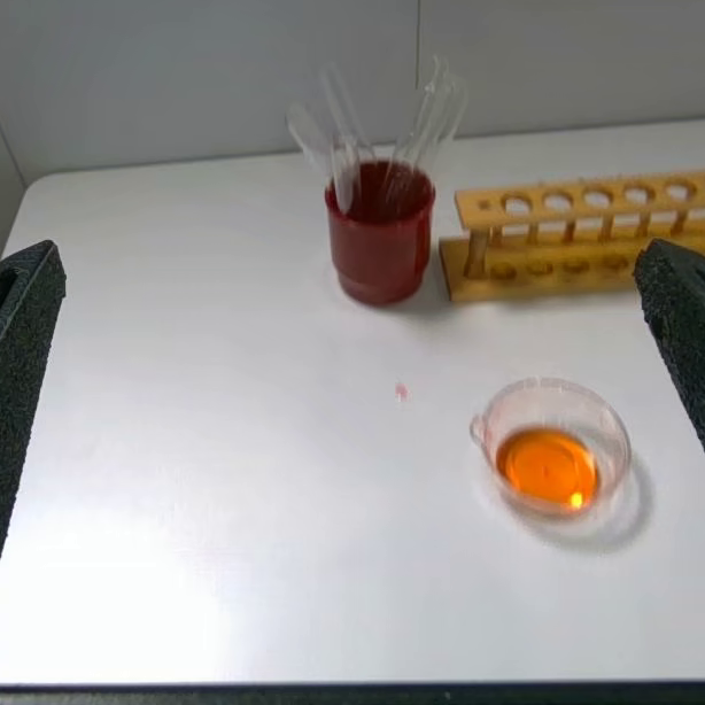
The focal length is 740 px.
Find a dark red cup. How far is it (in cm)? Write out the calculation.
Location: (381, 232)
Edges: (380, 162), (380, 304)
Size in the image = 304 − 162 = 142 px
Actual size ≈ 11.1 cm
Depth = focal length × actual size / size in the image = 740 × 11.1 / 142 = 57.8 cm
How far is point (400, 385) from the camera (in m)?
0.535
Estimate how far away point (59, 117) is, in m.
0.723
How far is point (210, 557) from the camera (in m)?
0.461
